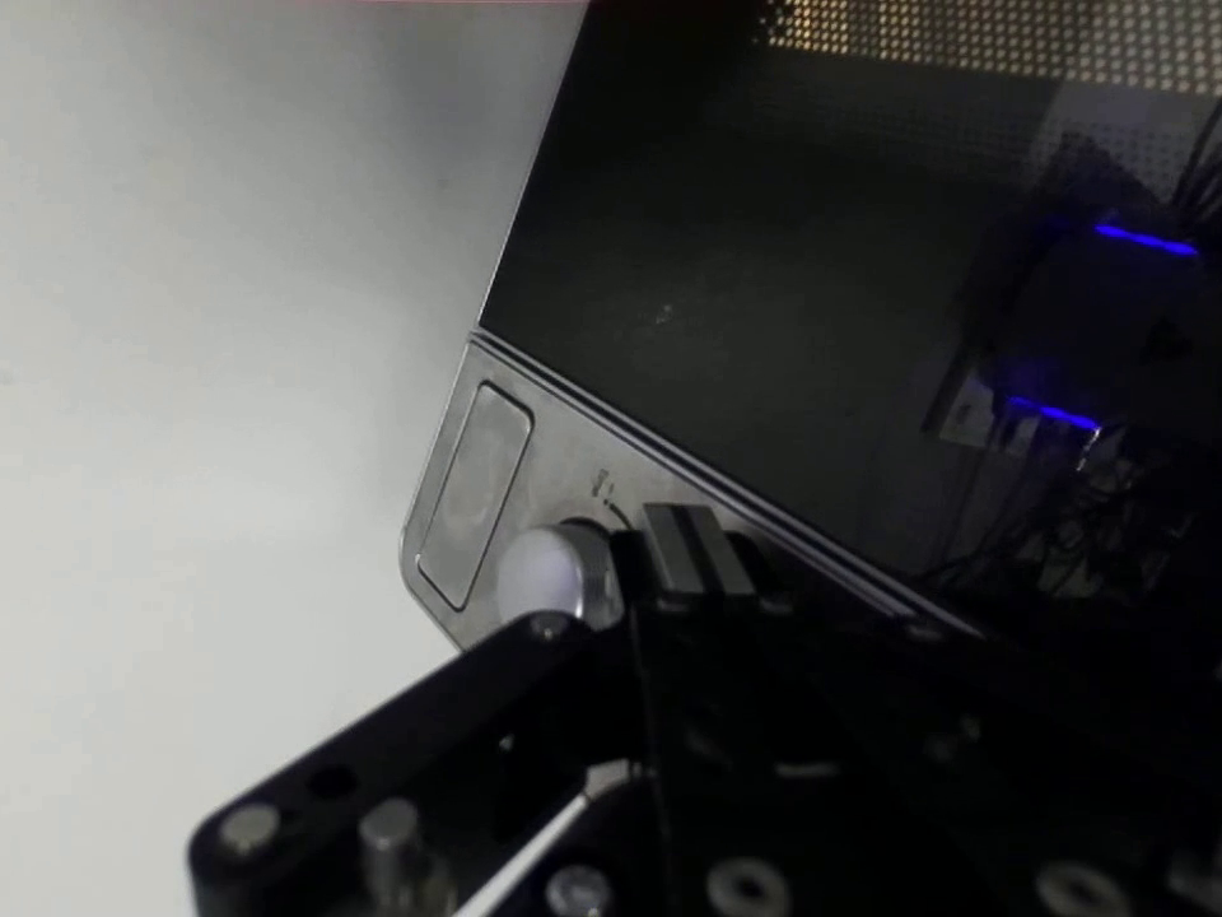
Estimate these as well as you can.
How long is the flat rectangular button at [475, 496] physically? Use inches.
2.3 inches.
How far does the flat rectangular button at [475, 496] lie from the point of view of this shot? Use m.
About 0.238 metres.
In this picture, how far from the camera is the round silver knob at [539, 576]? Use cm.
Roughly 19.8 centimetres.
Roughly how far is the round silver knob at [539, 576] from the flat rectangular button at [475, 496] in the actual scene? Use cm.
It's about 4.6 centimetres.
